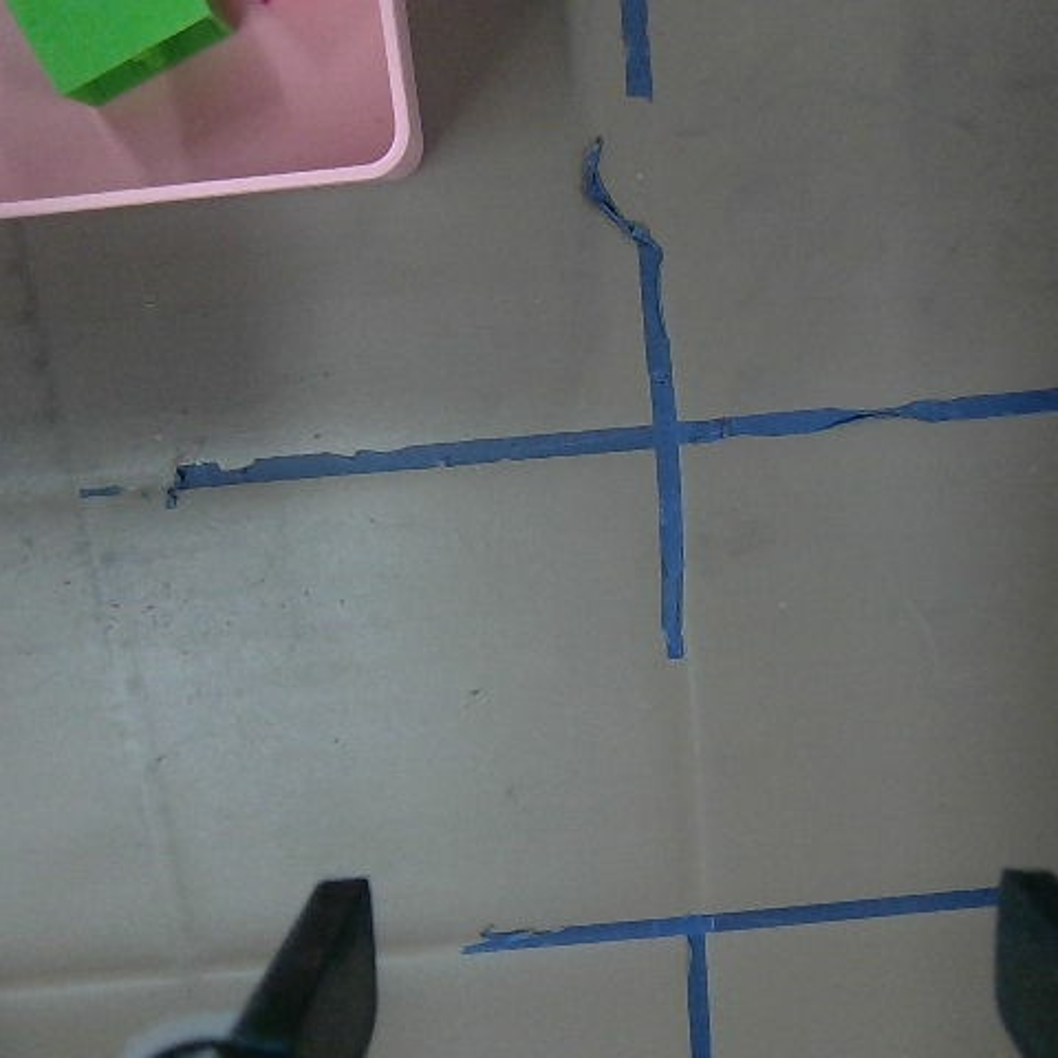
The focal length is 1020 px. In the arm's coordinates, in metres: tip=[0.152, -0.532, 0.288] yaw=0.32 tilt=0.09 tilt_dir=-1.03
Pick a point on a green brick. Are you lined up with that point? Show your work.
Green brick: at (98, 45)
Going straight down, the gripper lands at: (620, 540)
Offset right in the image ~ -0.186 m
Offset up in the image ~ 0.193 m
Image right, in the arm's axes = (cos(yaw), sin(yaw)) = (cos(0.32), sin(0.32)) = (0.949, 0.315)
Image up, in the arm's axes = (-sin(yaw), cos(yaw)) = (-0.315, 0.949)
Move = offset right * image right + offset up * image up = -0.186 * (0.949, 0.315) + 0.193 * (-0.315, 0.949) = (-0.237, 0.125) m
Goal = tip + move = (0.152, -0.532) + (-0.237, 0.125) = (-0.085, -0.407) m
Length of the move = sqrt((-0.237)**2 + 0.125**2) = 0.268 m
Lined up (within 0.02 m)? 0.268 >= 0.02, so no
